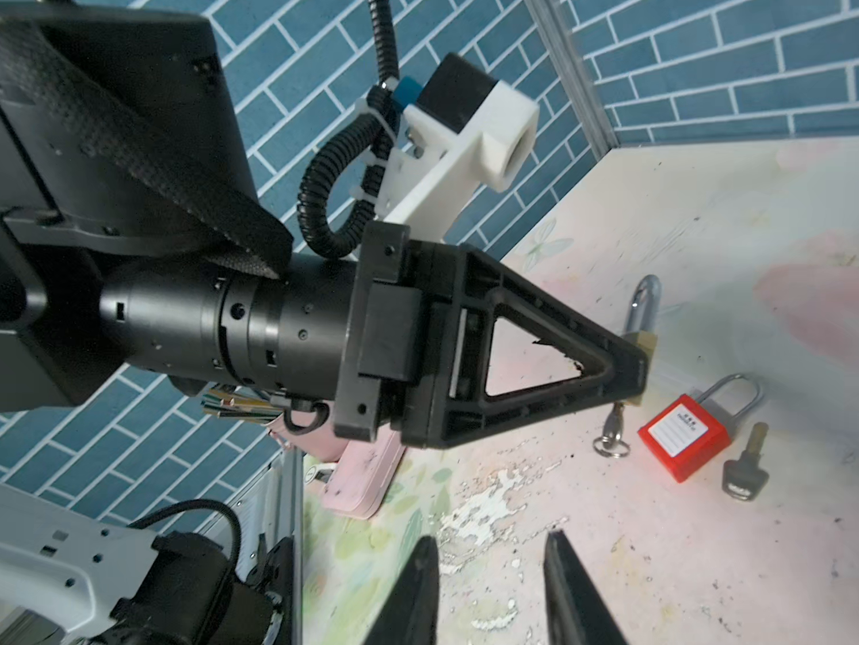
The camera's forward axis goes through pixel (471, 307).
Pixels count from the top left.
How far and in which direction is the key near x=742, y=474 from the gripper's fingertips? Give it as x, y, z in mm using camera axes x right, y down, z forward.

(168, 36, 158)

Assuming camera axes x right, y down, z forward, what's the position vector of the red lock with respect to the gripper fingertips, in mm?

(139, 17, 175)

